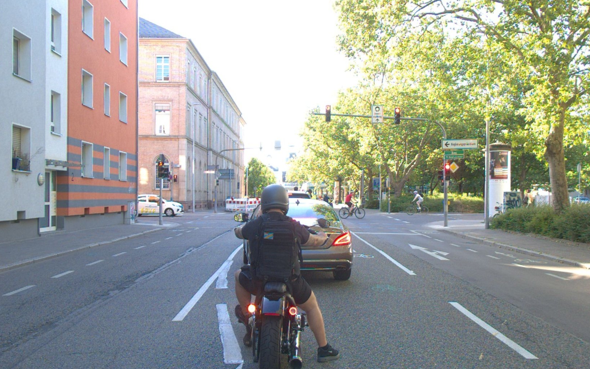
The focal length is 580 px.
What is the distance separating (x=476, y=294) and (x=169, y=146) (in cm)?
4162

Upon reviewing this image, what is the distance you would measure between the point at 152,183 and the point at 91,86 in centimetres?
2414

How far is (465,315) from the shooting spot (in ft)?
25.3

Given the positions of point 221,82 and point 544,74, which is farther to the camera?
point 221,82

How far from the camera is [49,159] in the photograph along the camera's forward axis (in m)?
20.4

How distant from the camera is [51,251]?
51.5 ft

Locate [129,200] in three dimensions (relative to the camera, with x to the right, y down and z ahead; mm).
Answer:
(-8447, 782, 29879)

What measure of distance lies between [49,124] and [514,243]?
16180mm

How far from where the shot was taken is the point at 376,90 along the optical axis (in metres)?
53.5

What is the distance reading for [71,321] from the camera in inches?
288

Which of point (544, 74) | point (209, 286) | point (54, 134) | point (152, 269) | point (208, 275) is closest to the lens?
point (209, 286)

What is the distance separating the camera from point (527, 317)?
7.55 metres

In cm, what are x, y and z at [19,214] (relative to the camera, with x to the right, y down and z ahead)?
(-858, 88, 1832)

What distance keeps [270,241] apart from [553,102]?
62.2 feet

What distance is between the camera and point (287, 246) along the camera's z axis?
4876mm

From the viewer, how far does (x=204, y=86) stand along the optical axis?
58.5m

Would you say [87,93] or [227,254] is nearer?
[227,254]

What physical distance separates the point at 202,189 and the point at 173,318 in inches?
1989

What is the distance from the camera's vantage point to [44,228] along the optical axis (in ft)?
68.5

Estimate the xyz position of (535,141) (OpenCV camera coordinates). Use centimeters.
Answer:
(887, -153, 2143)

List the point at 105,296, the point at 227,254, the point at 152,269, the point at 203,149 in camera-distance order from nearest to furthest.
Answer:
1. the point at 105,296
2. the point at 152,269
3. the point at 227,254
4. the point at 203,149

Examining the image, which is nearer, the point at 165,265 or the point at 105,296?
the point at 105,296

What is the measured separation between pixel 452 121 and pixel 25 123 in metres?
38.7
